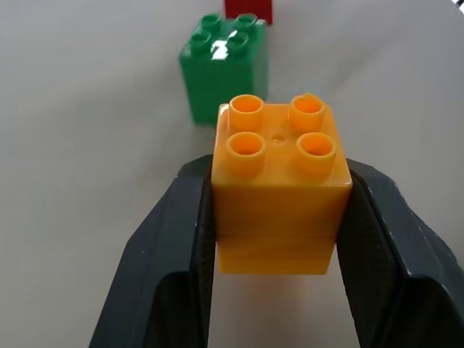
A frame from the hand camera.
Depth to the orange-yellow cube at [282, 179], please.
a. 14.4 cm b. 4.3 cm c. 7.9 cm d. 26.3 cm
c
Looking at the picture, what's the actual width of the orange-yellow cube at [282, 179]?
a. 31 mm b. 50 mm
a
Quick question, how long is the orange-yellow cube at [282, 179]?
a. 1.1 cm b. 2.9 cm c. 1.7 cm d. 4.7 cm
d
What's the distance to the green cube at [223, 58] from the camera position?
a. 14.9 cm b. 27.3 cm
a
